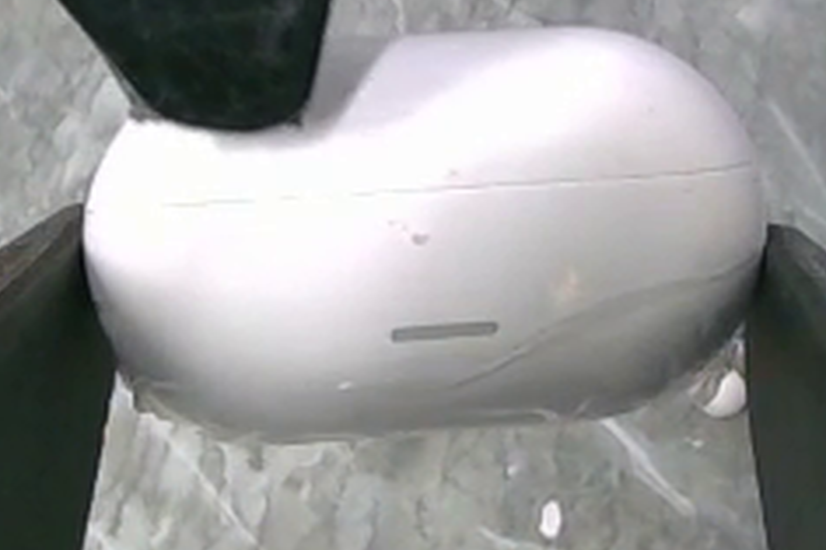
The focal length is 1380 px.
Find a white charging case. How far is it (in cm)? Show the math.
Pixel: (505, 225)
Edges: (89, 261), (762, 204)
Span in pixels = √((762 - 89)² + (261 - 204)²) = 675 px
Actual span ≈ 6.4 cm
Depth = focal length × actual span / span in pixels = 1380 × 6.4 / 675 = 13.1 cm
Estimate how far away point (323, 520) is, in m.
0.330
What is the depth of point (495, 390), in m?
0.129
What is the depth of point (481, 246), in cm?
12.4
